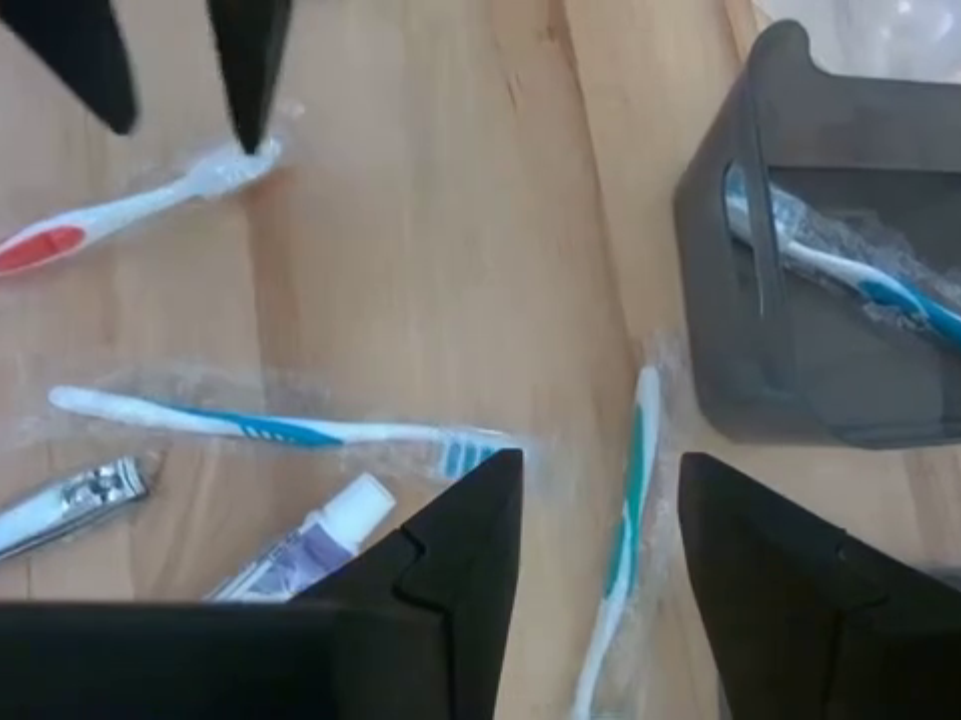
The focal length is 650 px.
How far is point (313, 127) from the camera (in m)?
0.252
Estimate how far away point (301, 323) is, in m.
0.236
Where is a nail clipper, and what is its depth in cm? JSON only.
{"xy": [29, 523], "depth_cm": 20.0}
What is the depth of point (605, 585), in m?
0.239
